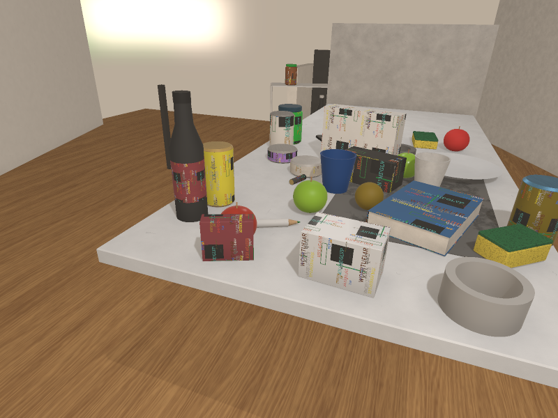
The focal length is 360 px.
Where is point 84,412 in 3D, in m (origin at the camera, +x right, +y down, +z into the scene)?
(-0.678, 0.712, 1.253)

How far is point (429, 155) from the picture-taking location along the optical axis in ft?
2.785

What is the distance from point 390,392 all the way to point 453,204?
0.973m

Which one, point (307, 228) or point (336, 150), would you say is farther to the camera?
point (336, 150)

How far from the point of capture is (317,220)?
52.4 centimetres

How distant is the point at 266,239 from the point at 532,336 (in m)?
0.391

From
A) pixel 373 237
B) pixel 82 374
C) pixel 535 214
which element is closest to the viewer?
pixel 373 237

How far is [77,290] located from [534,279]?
195.6 centimetres

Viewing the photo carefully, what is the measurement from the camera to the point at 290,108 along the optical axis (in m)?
1.123

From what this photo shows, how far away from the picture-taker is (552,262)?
575mm

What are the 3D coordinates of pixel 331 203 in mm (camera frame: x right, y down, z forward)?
(111, -11, 758)

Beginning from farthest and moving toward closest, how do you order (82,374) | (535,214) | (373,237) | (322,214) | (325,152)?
(82,374) > (325,152) > (535,214) > (322,214) > (373,237)

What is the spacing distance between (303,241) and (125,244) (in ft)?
1.004

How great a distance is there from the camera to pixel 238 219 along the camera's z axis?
0.536m

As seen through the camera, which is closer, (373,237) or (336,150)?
(373,237)

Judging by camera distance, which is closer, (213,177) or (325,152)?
(213,177)

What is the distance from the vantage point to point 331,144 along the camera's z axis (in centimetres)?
100.5

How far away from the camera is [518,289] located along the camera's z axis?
0.450m

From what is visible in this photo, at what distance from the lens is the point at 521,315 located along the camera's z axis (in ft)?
1.375

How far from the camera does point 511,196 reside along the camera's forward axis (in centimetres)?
81.9

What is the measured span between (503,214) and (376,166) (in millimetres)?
271

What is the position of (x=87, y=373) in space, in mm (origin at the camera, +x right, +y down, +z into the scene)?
(-745, 642, 1397)

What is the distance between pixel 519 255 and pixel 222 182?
0.520m
